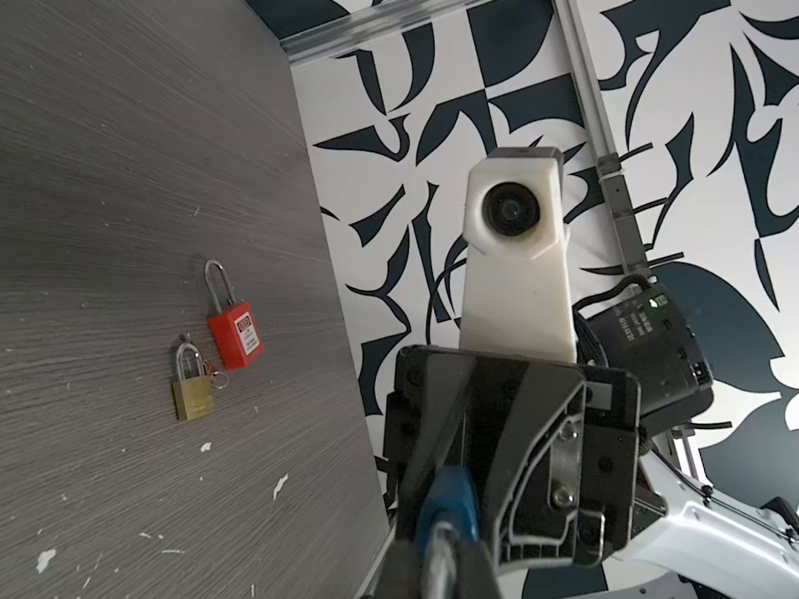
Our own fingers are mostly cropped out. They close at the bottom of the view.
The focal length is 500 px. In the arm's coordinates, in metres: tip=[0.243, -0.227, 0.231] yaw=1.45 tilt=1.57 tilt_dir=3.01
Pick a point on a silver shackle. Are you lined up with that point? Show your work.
Silver shackle: at (436, 573)
Going straight down, the gripper lands: left of the image
Error right in the image ≈ -0.012 m, ignoring height (the point only appears right of the landing spot because of the viewpoint)
Error up in the image ≈ -0.009 m
Image right, in the arm's axes = (cos(yaw), sin(yaw)) = (cos(1.45), sin(1.45)) = (0.121, 0.993)
Image up, in the arm's axes = (-sin(yaw), cos(yaw)) = (-0.993, 0.121)
Move = error right · image right + error up · image up = -0.012 · (0.121, 0.993) + (-0.009) · (-0.993, 0.121) = (0.007, -0.013) m
Target = tip + move = (0.243, -0.227) + (0.007, -0.013) = (0.250, -0.240) m
Length of the move = √(0.007² + (-0.013)²) = 0.015 m
Lined up (within 0.02 m)? 0.015 < 0.02, so yes
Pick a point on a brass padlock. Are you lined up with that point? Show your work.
Brass padlock: at (191, 395)
Going straight down, the gripper lands: left of the image
Error right in the image ≈ 0.082 m
Error up in the image ≈ 0.235 m
Image right, in the arm's axes = (cos(yaw), sin(yaw)) = (cos(1.45), sin(1.45)) = (0.121, 0.993)
Image up, in the arm's axes = (-sin(yaw), cos(yaw)) = (-0.993, 0.121)
Move = error right · image right + error up · image up = 0.082 · (0.121, 0.993) + 0.235 · (-0.993, 0.121) = (-0.223, 0.110) m
Target = tip + move = (0.243, -0.227) + (-0.223, 0.110) = (0.020, -0.117) m
Length of the move = √((-0.223)² + 0.110²) = 0.249 m
Lined up (within 0.02 m)? 0.249 ≥ 0.02, so no
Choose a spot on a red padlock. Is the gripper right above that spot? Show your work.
Red padlock: at (236, 341)
Going straight down, the gripper lands: left of the image
Error right in the image ≈ 0.083 m
Error up in the image ≈ 0.299 m
Image right, in the arm's axes = (cos(yaw), sin(yaw)) = (cos(1.45), sin(1.45)) = (0.121, 0.993)
Image up, in the arm's axes = (-sin(yaw), cos(yaw)) = (-0.993, 0.121)
Move = error right · image right + error up · image up = 0.083 · (0.121, 0.993) + 0.299 · (-0.993, 0.121) = (-0.287, 0.119) m
Target = tip + move = (0.243, -0.227) + (-0.287, 0.119) = (-0.044, -0.108) m
Length of the move = √((-0.287)² + 0.119²) = 0.311 m
Lined up (within 0.02 m)? 0.311 ≥ 0.02, so no
